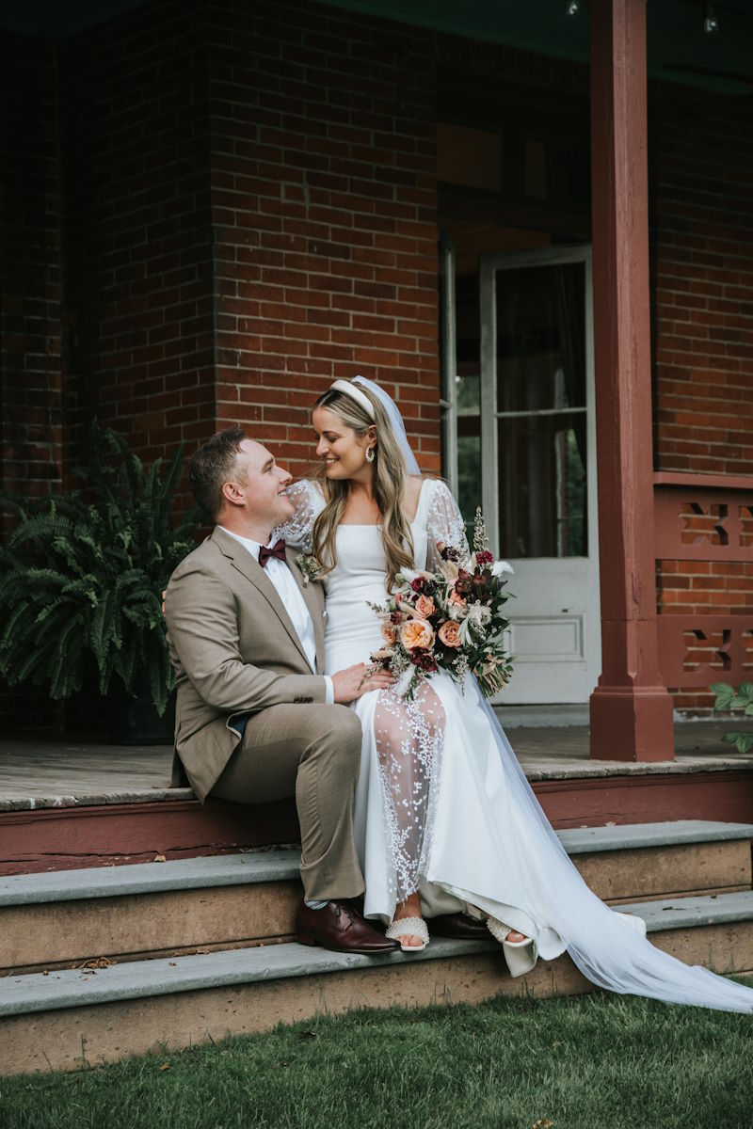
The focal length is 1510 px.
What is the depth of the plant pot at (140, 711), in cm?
606.6
